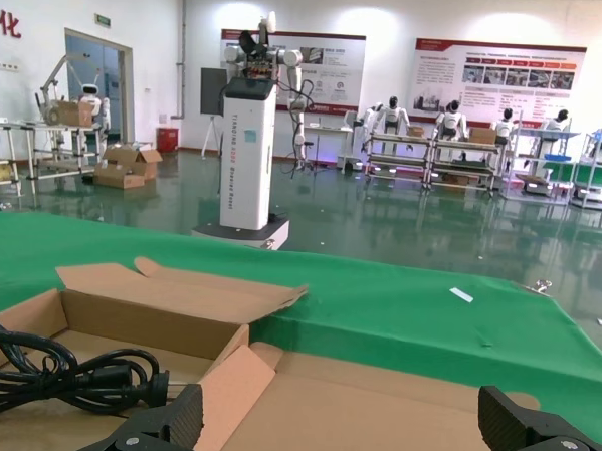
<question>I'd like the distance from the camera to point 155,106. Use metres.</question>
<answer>Somewhere near 6.65 m.</answer>
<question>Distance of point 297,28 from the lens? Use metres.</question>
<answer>It's roughly 6.17 m from the lens.</answer>
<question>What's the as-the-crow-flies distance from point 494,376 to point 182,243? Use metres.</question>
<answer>It comes to 0.62 m.</answer>
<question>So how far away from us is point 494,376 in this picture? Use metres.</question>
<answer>I'd estimate 0.45 m.</answer>
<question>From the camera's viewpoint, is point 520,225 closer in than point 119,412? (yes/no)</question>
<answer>no</answer>
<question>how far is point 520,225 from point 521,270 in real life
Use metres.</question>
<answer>It comes to 1.49 m.</answer>
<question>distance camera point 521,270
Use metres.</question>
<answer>It's about 2.98 m away.</answer>
